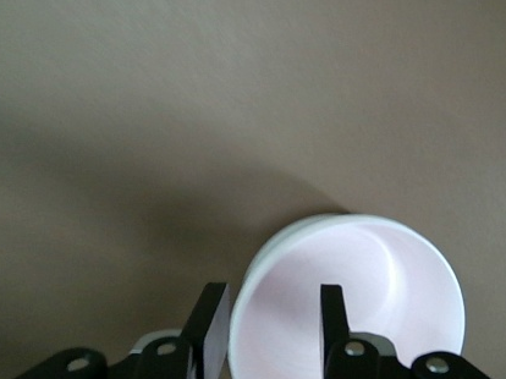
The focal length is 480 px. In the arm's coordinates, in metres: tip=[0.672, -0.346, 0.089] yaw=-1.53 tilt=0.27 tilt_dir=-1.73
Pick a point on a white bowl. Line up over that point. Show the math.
White bowl: at (401, 286)
Spot straight below the gripper: (238, 225)
Offset right in the image ≈ 0.083 m
Offset up in the image ≈ -0.035 m
Image right, in the arm's axes = (cos(yaw), sin(yaw)) = (cos(-1.53), sin(-1.53)) = (0.041, -0.999)
Image up, in the arm's axes = (-sin(yaw), cos(yaw)) = (0.999, 0.041)
Move = offset right × image right + offset up × image up = 0.083 × (0.041, -0.999) + (-0.035) × (0.999, 0.041) = (-0.032, -0.084) m
New position = tip + move = (0.672, -0.346) + (-0.032, -0.084) = (0.640, -0.430) m
Length of the move = √((-0.032)² + (-0.084)²) = 0.090 m
Lined up already (within 0.02 m)? 0.090 ≥ 0.02, so no
